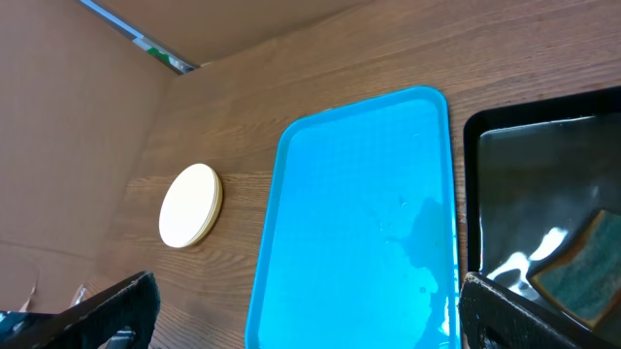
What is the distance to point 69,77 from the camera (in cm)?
86.2

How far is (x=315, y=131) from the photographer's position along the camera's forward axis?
22.47 inches

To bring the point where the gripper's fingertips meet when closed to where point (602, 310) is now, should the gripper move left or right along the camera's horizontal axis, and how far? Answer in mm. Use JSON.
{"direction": "right", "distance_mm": 250}

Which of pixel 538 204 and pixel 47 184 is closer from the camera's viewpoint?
pixel 538 204

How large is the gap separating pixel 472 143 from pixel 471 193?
64 millimetres

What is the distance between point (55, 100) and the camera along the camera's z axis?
2.734 ft

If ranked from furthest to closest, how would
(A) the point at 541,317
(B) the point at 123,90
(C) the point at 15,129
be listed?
(B) the point at 123,90, (C) the point at 15,129, (A) the point at 541,317

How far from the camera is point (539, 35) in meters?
0.407

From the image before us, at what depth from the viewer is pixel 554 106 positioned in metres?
0.335

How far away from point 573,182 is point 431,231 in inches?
5.96

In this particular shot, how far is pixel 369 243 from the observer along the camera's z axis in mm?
426

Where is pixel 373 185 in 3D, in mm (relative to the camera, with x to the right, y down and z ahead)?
(95, 18, 458)

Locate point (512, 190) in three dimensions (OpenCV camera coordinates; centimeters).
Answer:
(23.0, 1.9, 35.0)

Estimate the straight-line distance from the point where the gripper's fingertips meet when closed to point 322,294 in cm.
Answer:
36.7

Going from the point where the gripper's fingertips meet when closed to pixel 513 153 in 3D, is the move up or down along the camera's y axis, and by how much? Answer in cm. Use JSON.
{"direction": "up", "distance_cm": 5.8}

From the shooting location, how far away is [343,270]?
16.99 inches

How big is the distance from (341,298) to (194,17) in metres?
0.775

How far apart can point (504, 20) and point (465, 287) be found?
0.490 metres

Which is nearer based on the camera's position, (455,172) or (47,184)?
(455,172)

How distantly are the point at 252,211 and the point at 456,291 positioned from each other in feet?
1.208

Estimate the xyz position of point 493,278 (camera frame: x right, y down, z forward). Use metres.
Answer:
(0.195, 0.111, 0.328)

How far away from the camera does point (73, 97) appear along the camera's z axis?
866 millimetres

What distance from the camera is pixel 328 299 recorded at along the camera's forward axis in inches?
16.85

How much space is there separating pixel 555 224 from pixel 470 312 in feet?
1.002

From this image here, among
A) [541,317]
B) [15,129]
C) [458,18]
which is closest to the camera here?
[541,317]

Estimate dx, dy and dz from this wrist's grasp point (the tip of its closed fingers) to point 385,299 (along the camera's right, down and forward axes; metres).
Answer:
(0.096, 0.120, 0.290)

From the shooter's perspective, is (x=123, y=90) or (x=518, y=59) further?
(x=123, y=90)
